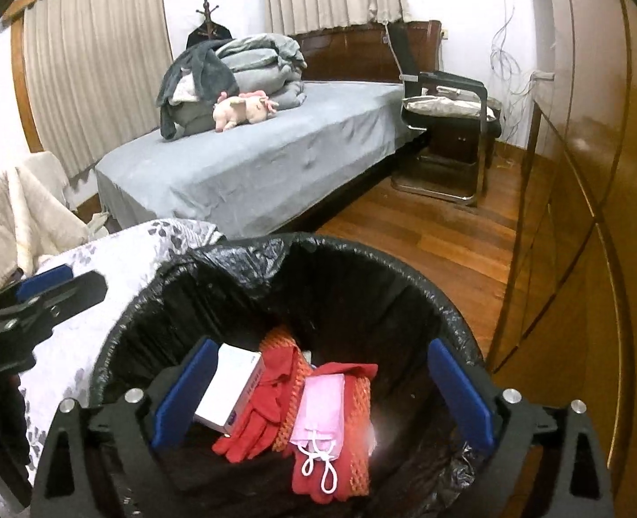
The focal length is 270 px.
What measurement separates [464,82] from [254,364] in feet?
4.133

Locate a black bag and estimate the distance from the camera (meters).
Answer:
[305,251], 0.300 meters

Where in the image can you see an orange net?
[278, 340]

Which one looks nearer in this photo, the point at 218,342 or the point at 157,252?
the point at 218,342

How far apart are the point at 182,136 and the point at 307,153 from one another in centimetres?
88.0

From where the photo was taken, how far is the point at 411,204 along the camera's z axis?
1.285 m

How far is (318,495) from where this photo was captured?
16.5 cm

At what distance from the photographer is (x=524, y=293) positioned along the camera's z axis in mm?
523

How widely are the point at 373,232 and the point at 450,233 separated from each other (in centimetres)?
34.8

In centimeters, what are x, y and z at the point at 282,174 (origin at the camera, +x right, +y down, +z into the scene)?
(-12.4, -29.4, 91.6)

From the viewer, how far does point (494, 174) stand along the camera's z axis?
4.924 feet

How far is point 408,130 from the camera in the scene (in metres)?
1.481

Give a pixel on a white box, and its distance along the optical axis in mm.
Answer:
(229, 393), 256 mm

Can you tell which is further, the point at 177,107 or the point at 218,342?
the point at 177,107

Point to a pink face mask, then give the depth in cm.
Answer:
[322, 406], 22.0 cm

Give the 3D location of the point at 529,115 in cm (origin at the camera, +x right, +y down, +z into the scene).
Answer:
(149.0, -103.8, 130.2)

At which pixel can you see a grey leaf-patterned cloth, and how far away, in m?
(126, 268), 0.335 m

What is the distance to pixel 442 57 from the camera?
4.905 feet

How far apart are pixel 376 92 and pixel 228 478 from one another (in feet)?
5.907

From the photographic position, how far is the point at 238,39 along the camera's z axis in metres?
1.075

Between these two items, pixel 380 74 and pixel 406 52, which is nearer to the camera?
pixel 406 52

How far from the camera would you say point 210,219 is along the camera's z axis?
2.474 feet
